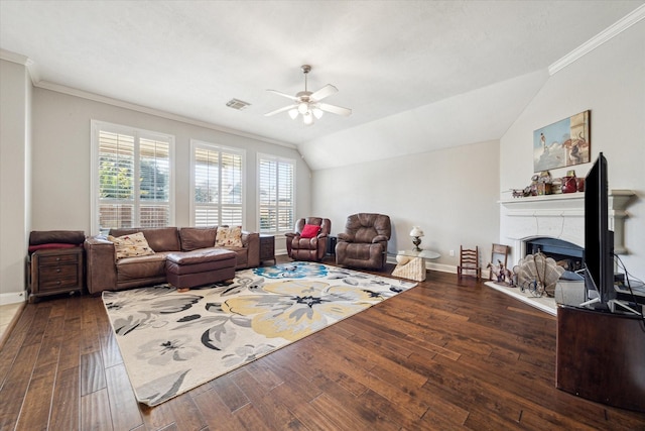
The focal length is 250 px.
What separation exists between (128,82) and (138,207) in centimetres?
206

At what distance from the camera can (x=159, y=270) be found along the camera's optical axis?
3.83 m

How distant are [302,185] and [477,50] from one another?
523 centimetres

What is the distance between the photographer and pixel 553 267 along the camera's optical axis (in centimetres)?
327

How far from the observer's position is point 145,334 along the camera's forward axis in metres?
2.33

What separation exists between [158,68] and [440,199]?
5.13 meters

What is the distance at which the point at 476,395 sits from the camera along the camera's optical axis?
1585 millimetres

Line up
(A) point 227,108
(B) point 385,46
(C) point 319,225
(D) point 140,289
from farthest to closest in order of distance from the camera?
(C) point 319,225, (A) point 227,108, (D) point 140,289, (B) point 385,46

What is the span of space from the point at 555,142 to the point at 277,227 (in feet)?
18.6

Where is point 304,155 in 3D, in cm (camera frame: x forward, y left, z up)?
(724, 51, 170)

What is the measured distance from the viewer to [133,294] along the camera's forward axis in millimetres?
3432

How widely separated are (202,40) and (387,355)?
359 centimetres

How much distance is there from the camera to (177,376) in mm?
1734

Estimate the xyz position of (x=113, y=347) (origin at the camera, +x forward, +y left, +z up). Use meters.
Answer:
(2.11, 1.74, -1.10)

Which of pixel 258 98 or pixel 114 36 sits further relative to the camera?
pixel 258 98

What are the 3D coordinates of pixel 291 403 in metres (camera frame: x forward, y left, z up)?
(1.51, 0.18, -1.12)

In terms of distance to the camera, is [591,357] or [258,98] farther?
[258,98]

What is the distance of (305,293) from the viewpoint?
3490mm

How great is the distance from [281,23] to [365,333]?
3.08 meters

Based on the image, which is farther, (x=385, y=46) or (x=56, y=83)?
(x=56, y=83)

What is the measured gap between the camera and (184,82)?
11.9ft

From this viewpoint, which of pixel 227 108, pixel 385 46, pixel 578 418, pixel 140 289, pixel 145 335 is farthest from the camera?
pixel 227 108

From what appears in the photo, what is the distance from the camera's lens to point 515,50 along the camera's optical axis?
2.87 m
